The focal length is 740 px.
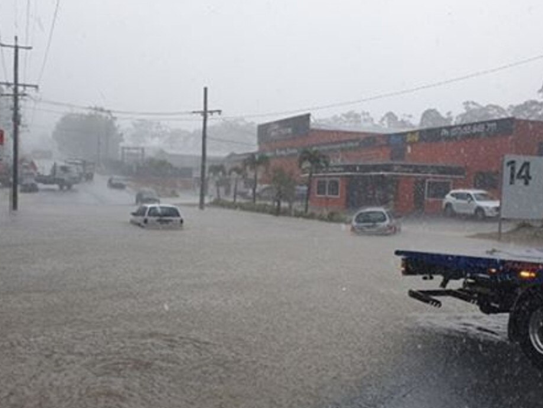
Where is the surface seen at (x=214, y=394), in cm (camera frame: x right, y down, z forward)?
(-53, 177, 685)

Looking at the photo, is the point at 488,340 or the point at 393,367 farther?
the point at 488,340

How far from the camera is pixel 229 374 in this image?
7570 mm

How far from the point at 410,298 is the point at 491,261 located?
15.4 feet

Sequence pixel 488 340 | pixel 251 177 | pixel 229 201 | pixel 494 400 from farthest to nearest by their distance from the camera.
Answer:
pixel 251 177, pixel 229 201, pixel 488 340, pixel 494 400

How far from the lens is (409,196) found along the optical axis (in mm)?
46765

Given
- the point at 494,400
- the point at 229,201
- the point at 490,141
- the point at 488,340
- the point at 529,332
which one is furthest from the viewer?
the point at 229,201

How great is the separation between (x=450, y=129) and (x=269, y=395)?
4440 cm

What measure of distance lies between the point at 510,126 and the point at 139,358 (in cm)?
3975

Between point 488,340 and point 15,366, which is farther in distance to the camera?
point 488,340

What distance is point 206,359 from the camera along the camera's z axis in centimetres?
821

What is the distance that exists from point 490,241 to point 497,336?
1833cm

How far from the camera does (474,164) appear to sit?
4707 cm

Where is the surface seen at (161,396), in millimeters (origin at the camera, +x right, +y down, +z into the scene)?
(-1011, 1764, 6768)

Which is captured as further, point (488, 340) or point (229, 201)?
point (229, 201)

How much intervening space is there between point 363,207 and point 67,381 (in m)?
44.1

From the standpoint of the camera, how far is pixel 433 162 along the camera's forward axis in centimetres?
5056

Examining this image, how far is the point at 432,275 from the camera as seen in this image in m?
10.1

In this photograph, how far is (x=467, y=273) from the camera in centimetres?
917

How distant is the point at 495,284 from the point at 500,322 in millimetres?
2314

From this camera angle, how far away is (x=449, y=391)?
22.7 feet

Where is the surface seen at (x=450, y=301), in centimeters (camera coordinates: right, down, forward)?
(310, 170, 1285)

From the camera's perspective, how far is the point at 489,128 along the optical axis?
45665 mm
